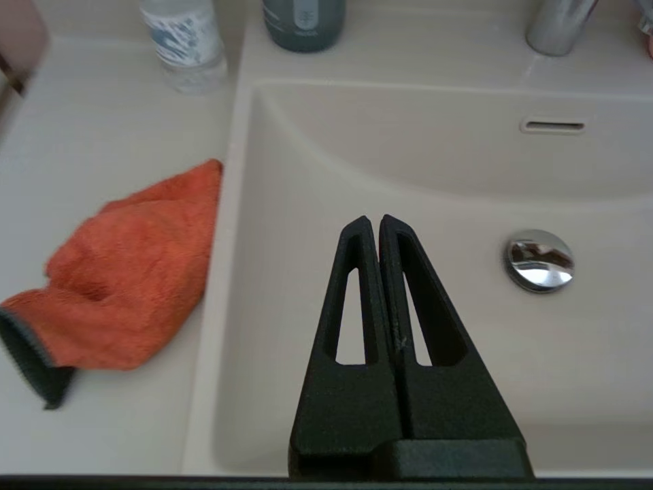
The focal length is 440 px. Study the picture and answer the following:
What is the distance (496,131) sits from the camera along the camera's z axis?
0.47m

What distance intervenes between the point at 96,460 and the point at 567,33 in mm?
578

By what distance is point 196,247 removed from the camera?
34.5cm

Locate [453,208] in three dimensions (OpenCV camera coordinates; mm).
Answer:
(138, -39, 475)

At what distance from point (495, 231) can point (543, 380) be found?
0.16 metres

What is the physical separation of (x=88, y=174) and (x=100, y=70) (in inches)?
6.41

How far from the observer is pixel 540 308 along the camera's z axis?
41.1 cm

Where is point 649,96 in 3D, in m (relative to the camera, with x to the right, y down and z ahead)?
(0.330, -0.151, 0.438)

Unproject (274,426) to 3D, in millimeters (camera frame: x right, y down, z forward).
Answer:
(-38, 134, 321)

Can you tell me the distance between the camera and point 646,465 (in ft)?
0.86

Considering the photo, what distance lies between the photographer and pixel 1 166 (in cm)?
47.1

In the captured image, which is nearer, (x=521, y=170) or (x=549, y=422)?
(x=549, y=422)

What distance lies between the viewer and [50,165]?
0.47 meters

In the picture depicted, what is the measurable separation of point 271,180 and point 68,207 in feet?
0.69

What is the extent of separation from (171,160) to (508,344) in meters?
0.39

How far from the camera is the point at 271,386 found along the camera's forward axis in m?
0.34

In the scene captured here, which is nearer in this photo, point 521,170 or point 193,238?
point 193,238

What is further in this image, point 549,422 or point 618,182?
point 618,182

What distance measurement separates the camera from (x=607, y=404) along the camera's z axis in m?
0.36

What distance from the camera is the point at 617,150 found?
48.1cm

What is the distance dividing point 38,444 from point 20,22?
549 millimetres
